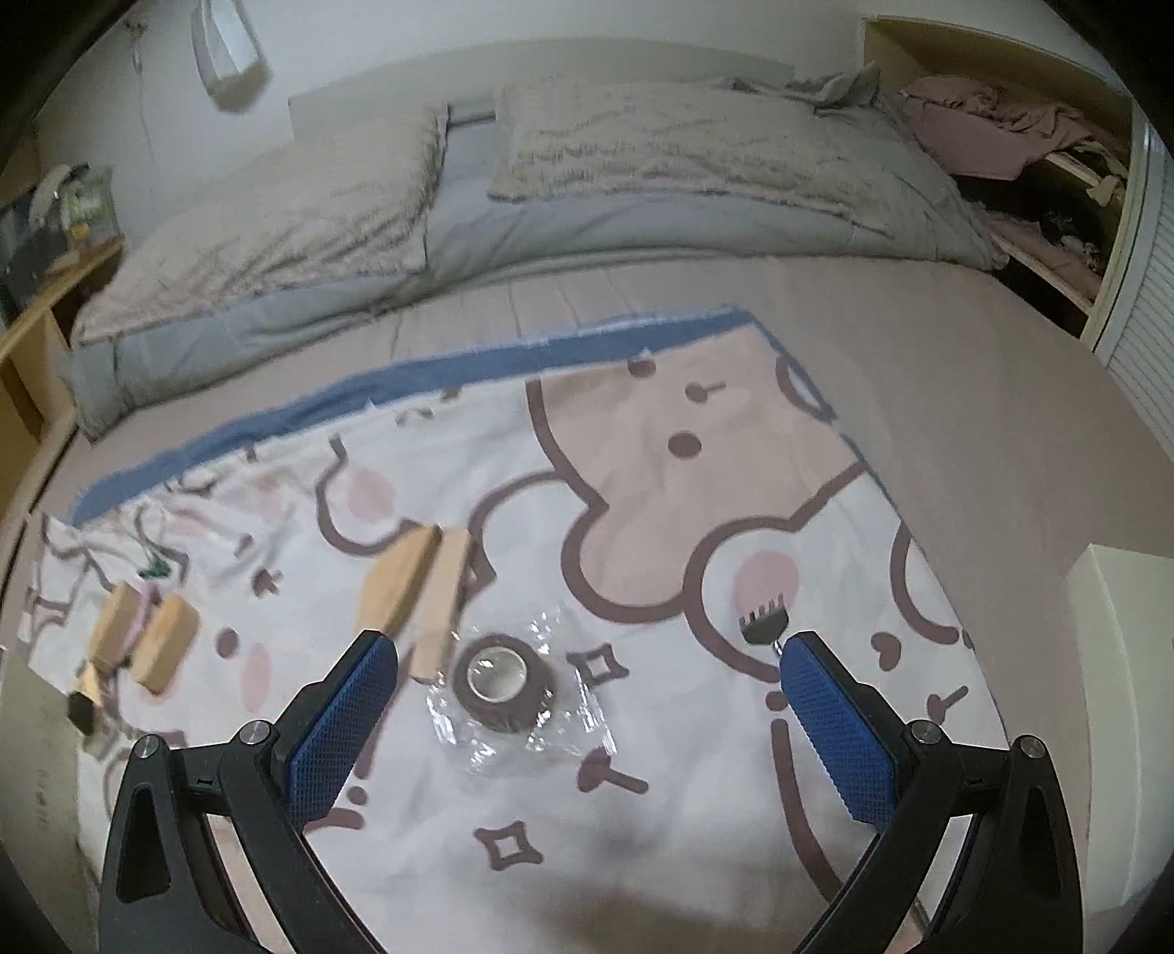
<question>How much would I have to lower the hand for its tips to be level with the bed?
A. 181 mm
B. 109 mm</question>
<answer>B. 109 mm</answer>
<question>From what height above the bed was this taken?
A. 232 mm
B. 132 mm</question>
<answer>A. 232 mm</answer>
